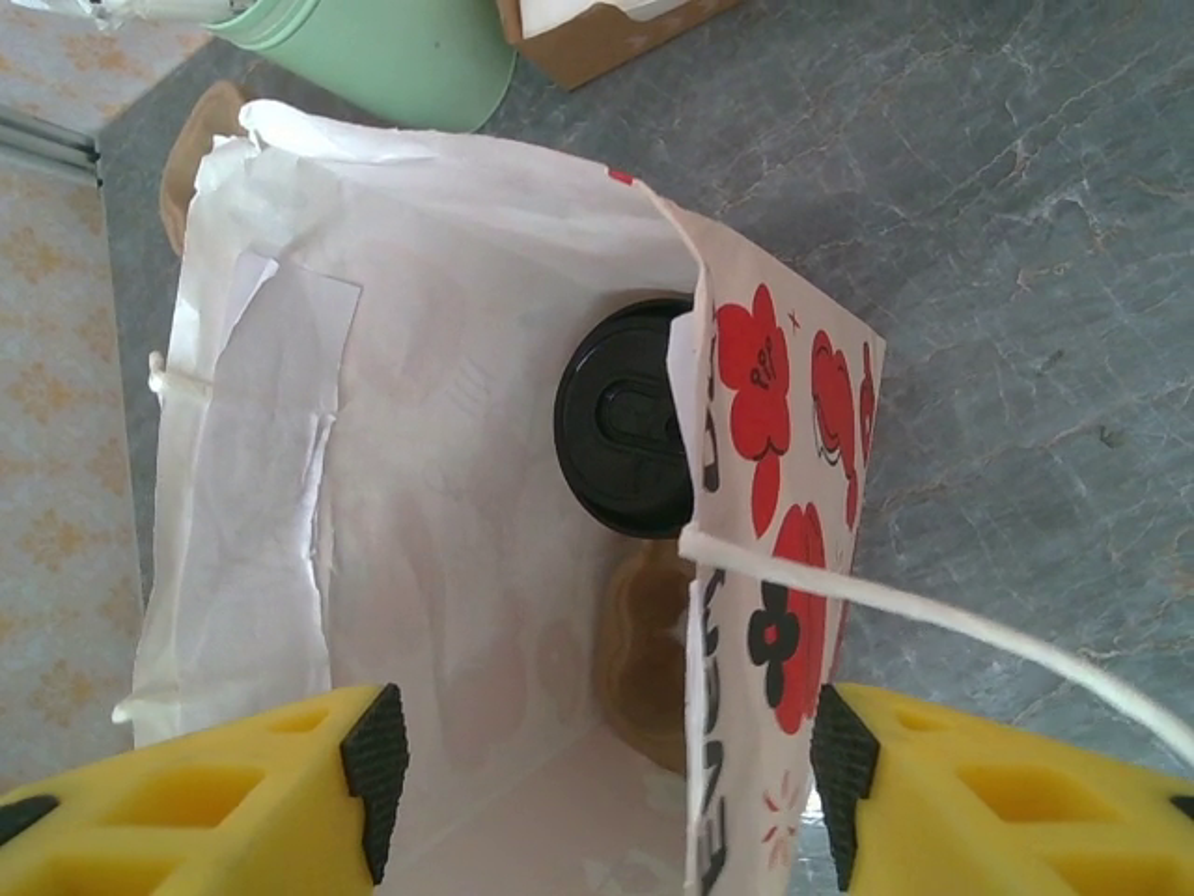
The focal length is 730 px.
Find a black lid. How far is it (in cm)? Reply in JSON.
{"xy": [620, 447], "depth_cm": 26.6}
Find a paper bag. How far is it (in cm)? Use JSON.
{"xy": [370, 521], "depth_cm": 23.1}
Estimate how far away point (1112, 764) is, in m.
0.069
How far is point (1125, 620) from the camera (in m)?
0.295
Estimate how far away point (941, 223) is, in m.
0.332
